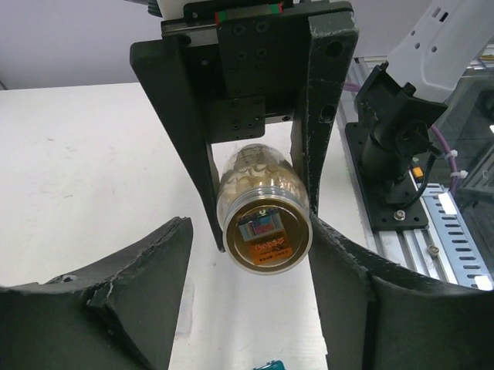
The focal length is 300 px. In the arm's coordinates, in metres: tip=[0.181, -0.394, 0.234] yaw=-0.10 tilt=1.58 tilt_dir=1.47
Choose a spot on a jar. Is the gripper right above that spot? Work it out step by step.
Jar: at (263, 210)
Going straight down, the gripper lands at: (247, 224)
Error right in the image ≈ 0.009 m
Error up in the image ≈ -0.005 m, after correcting for the viewing angle (in raw pixels, the point is above the landing spot)
Image right, in the arm's axes = (cos(yaw), sin(yaw)) = (cos(-0.10), sin(-0.10)) = (0.995, -0.100)
Image up, in the arm's axes = (-sin(yaw), cos(yaw)) = (0.100, 0.995)
Move = error right × image right + error up × image up = 0.009 × (0.995, -0.100) + (-0.005) × (0.100, 0.995) = (0.008, -0.006) m
Target = tip + move = (0.181, -0.394) + (0.008, -0.006) = (0.189, -0.400) m
Distance to move = √(0.008² + (-0.006)²) = 0.010 m
Lined up (within 0.02 m)? 0.010 < 0.02, so yes
